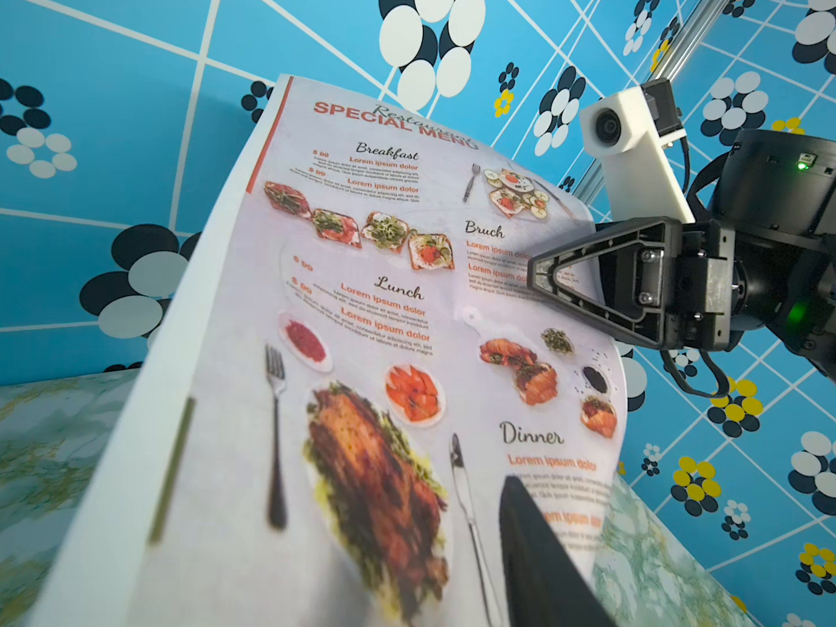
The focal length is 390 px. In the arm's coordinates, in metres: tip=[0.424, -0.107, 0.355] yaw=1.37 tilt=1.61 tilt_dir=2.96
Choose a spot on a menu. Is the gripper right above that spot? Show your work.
Menu: at (392, 381)
Going straight down, the gripper lands at: (379, 557)
Gap right in the picture ≈ -0.005 m, ignoring height (the point only appears right of the landing spot because of the viewpoint)
Gap up in the picture ≈ 0.058 m
Picture right, in the arm's axes = (cos(yaw), sin(yaw)) = (cos(1.37), sin(1.37)) = (0.199, 0.980)
Picture up, in the arm's axes = (-sin(yaw), cos(yaw)) = (-0.980, 0.199)
Move = gap right · picture right + gap up · picture up = -0.005 · (0.199, 0.980) + 0.058 · (-0.980, 0.199) = (-0.058, 0.007) m
New position = tip + move = (0.424, -0.107) + (-0.058, 0.007) = (0.366, -0.100) m
Distance to move = √((-0.058)² + 0.007²) = 0.058 m
Lined up (within 0.02 m)? 0.058 ≥ 0.02, so no
